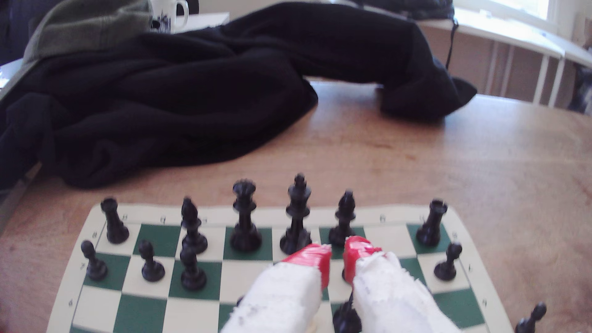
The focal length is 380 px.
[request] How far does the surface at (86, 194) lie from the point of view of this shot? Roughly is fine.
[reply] 0.31 meters
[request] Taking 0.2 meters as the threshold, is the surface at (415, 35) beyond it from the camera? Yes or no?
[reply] Yes
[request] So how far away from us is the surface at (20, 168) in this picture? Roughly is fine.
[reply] 0.28 meters
